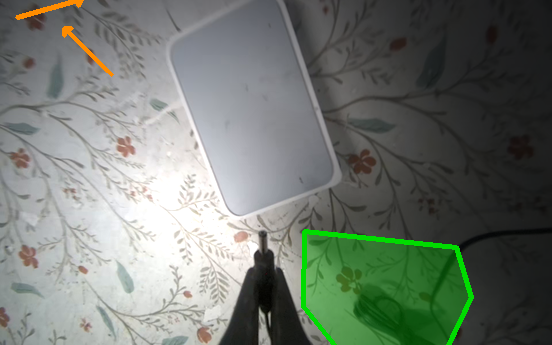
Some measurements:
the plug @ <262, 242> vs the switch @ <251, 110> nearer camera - The plug
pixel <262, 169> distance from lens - 4.3 inches
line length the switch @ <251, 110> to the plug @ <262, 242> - 2.6 inches
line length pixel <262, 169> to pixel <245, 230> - 2.0 inches
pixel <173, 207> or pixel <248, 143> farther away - Pixel <173, 207>
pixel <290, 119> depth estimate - 4.1 inches
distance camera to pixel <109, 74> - 5.3 inches
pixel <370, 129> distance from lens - 4.8 inches
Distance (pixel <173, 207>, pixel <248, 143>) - 3.0 inches
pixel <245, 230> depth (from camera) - 5.4 inches
